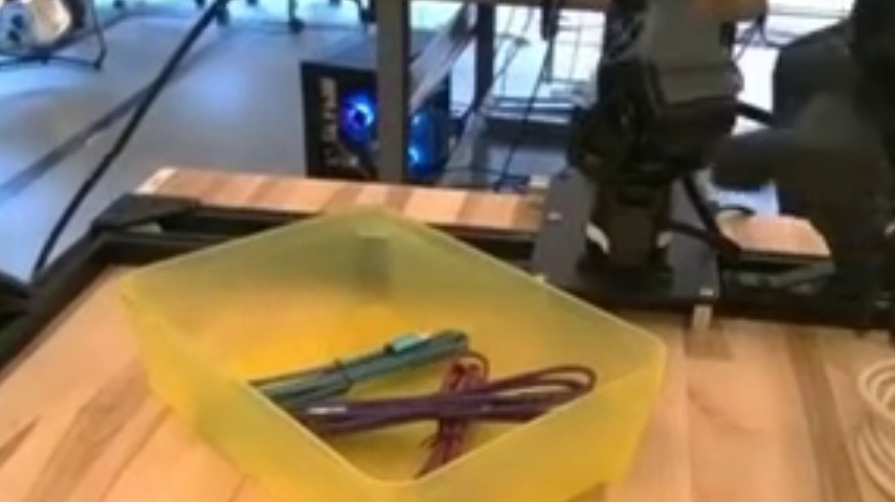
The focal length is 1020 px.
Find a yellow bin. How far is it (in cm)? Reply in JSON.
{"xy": [274, 302], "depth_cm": 63.9}
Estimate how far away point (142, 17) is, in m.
4.787
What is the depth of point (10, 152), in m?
3.430
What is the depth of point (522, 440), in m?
0.461
